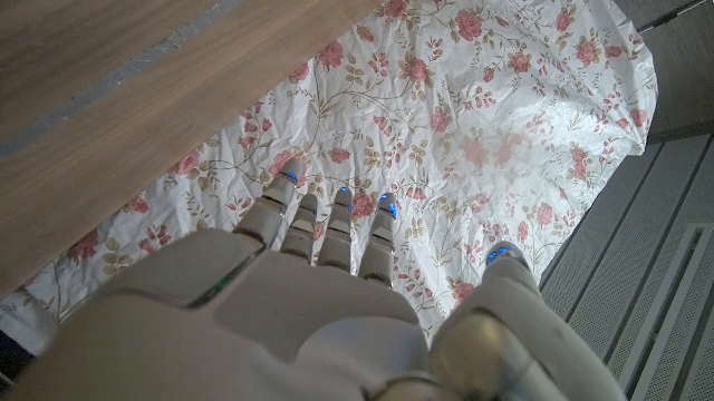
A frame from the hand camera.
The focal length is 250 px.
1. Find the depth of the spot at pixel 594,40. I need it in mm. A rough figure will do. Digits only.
761
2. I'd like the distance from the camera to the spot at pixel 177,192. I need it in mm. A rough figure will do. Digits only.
465
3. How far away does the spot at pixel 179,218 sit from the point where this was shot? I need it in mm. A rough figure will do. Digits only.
467
